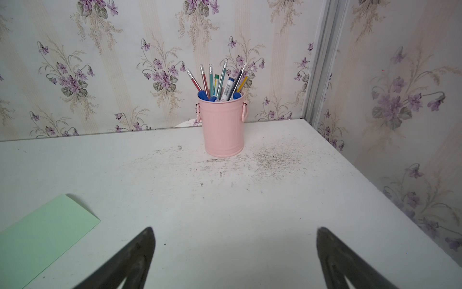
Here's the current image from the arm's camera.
Query: depth from camera for the paper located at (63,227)
1) 9.0 inches
2) 5.6 inches
3) 14.6 inches
4) 23.5 inches
Result: 1
Query: The paper: left or right of the hand?
1) left
2) right
Result: 1
